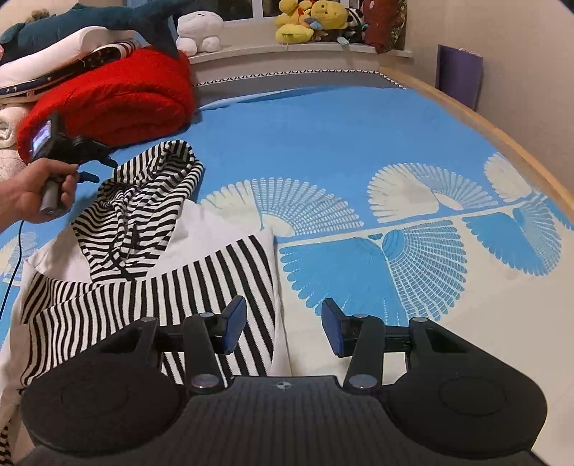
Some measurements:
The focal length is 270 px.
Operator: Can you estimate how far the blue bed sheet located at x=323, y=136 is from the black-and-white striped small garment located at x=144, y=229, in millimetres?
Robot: approximately 419 millimeters
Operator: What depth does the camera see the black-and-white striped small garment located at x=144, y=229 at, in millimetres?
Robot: approximately 376 millimeters
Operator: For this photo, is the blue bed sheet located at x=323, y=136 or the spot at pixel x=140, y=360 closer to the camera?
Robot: the spot at pixel x=140, y=360
